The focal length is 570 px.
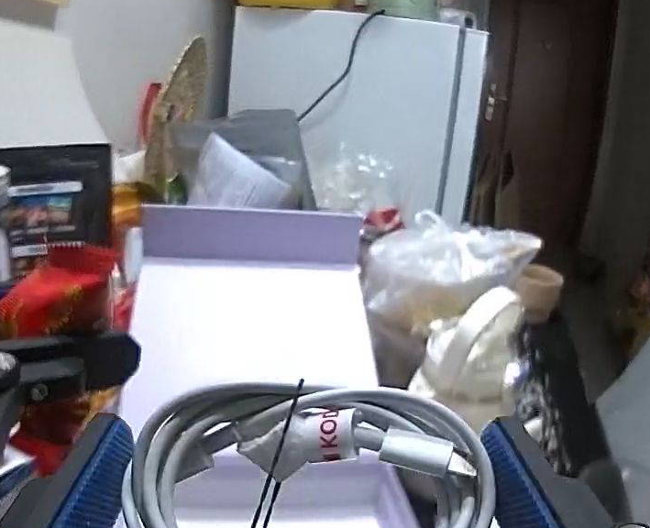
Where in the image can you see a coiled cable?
(311, 496)

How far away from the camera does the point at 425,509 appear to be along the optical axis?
0.458 m

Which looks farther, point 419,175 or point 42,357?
point 419,175

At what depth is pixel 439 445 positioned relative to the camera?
0.107 m

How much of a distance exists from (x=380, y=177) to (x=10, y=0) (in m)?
0.572

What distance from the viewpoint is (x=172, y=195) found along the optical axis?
0.743 meters

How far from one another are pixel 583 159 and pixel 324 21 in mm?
3115

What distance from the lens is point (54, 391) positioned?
0.435 ft

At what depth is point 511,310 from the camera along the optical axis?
1.441ft

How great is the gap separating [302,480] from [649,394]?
689mm

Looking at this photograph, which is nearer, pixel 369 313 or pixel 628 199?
pixel 369 313

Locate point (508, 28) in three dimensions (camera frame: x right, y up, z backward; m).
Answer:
(1.244, 1.583, -3.439)

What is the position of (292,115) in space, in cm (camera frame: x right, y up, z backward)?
(-3.8, 17.8, -65.8)

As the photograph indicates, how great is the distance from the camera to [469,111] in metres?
1.034

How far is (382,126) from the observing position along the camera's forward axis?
1069 millimetres

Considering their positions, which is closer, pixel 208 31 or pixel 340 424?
pixel 340 424

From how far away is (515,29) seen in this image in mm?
3426

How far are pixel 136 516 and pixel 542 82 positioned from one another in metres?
3.923
